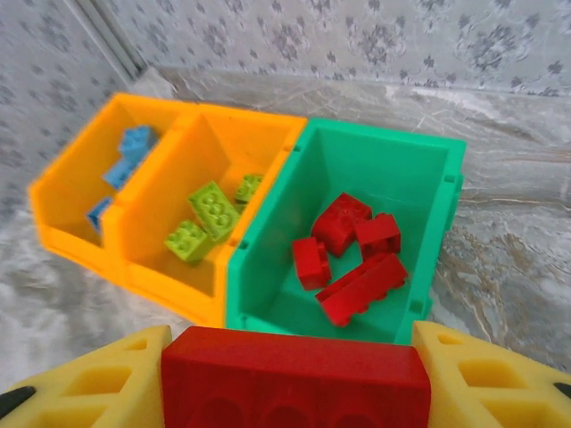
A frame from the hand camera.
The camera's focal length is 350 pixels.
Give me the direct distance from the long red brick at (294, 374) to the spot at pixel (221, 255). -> Best guess: 0.175 m.
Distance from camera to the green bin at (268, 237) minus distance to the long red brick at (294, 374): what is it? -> 0.183 m, approximately.
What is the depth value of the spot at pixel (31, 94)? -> 0.493 m.
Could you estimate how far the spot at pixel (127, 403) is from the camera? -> Depth: 0.057 m.
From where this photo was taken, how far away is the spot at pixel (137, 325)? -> The spot at pixel (137, 325) sits about 0.314 m away.
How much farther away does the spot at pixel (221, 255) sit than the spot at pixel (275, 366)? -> Roughly 0.167 m farther from the camera.
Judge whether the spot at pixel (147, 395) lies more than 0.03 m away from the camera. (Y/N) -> Y
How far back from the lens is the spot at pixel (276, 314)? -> Looks like 0.281 m.
